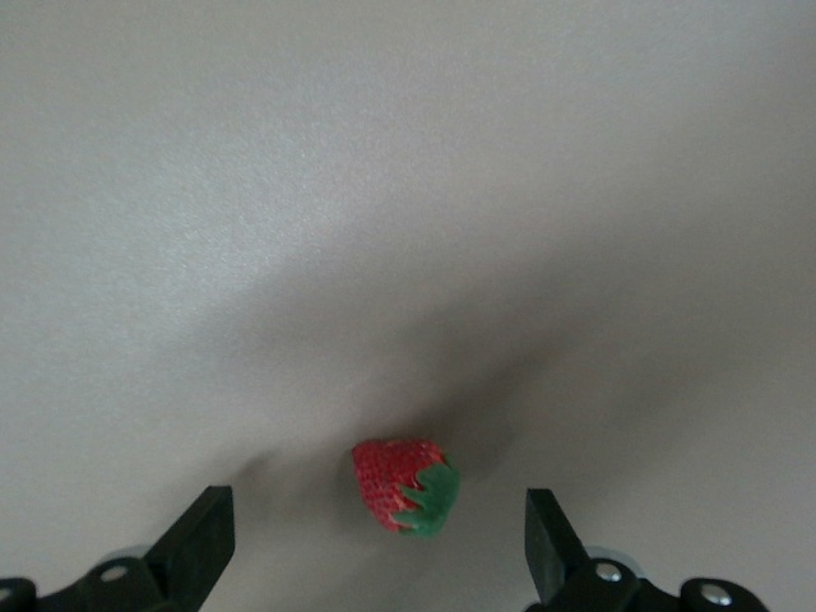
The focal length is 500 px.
Seen from the gripper's frame, the fingertips reach the red strawberry at (409, 483) by moving 0.4 inches to the right, 0.4 inches up and 0.4 inches back.
